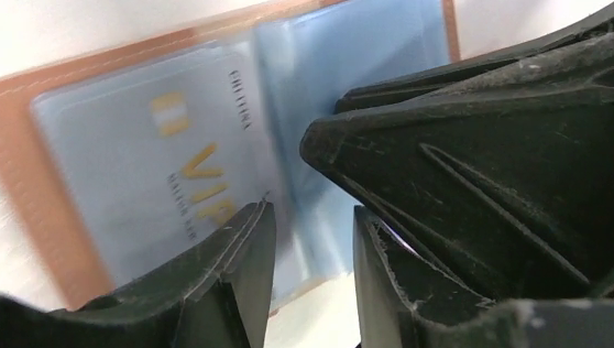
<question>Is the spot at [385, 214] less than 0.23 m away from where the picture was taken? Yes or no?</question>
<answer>yes</answer>
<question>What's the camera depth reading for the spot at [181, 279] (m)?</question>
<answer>0.086</answer>
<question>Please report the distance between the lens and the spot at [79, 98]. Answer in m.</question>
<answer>0.124</answer>
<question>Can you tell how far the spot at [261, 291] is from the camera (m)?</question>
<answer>0.127</answer>
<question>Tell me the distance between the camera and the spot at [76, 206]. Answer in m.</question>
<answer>0.131</answer>
